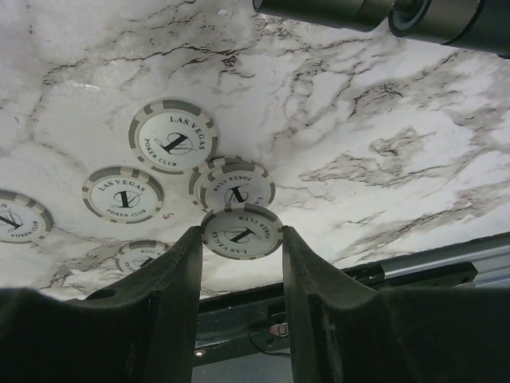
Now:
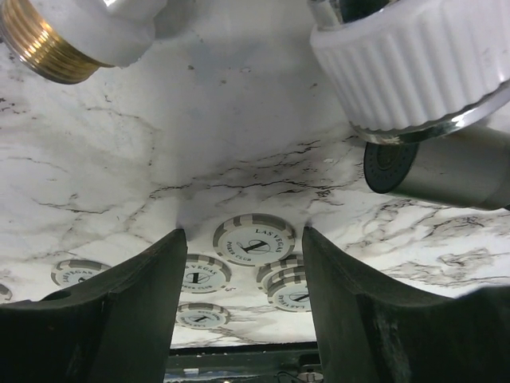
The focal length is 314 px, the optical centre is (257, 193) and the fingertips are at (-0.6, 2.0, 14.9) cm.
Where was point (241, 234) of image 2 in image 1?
[157, 126]
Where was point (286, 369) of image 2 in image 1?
[257, 326]
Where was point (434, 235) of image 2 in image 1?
[358, 114]
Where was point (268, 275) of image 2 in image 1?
[198, 181]
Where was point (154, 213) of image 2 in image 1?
[55, 108]
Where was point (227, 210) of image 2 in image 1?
[134, 95]
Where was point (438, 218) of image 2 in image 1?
[355, 88]
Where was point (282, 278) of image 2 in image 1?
[212, 183]
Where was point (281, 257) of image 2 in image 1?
[207, 157]
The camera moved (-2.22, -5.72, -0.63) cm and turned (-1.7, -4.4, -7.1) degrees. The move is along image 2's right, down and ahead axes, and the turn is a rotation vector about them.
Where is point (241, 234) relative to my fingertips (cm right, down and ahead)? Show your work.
In image 1: (157, 126)
Lens distortion: small
With the camera's turn undone = (157, 126) rotated by (1.7, 4.4, 7.1) degrees = (192, 107)
Disparity in y = 107 − 234 = -127 px
Pixels from centre = 107 − 193 = -86 px
Depth = (focal length × move down − pixels from centre × move ahead) ÷ disparity = (314 × (-5.72) − (-86) × (-0.63)) ÷ (-127) = (-1796.08 − 54.18) ÷ (-127) = -1850.26 ÷ (-127) = 14.6 cm
Right of the camera = (x − centre x) × depth ÷ focal length = (241 − 257) × 14.6 ÷ 314 = -0.7 cm
Down from the camera = (y − centre y) × depth ÷ focal length = (234 − 193) × 14.6 ÷ 314 = 1.9 cm
From the fingertips = (right, down, depth) − fingertips = (-0.7, 1.9, 14.6) − (-0.6, 2.0, 14.9) = (-0.1, -0.1, -0.3) cm
Is that point where the fingertips would close? yes
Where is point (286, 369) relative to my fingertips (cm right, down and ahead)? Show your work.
In image 1: (257, 326)
Lens distortion: small
With the camera's turn undone = (257, 326) rotated by (1.7, 4.4, 7.1) degrees = (265, 316)
Disparity in y = 316 − 369 = -53 px
Pixels from centre = 316 − 193 = 123 px
Depth = (focal length × move down − pixels from centre × move ahead) ÷ disparity = (314 × (-5.72) − 123 × (-0.63)) ÷ (-53) = (-1796.08 − (-77.49)) ÷ (-53) = -1718.59 ÷ (-53) = 32.4 cm
Right of the camera ≈ 3.1 cm
Down from the camera ≈ 18.3 cm
From the fingertips = (right, down, depth) − fingertips = (3.1, 18.3, 32.4) − (-0.6, 2.0, 14.9) = (3.7, 16.3, 17.5) cm
Is that point where the fingertips would close? no
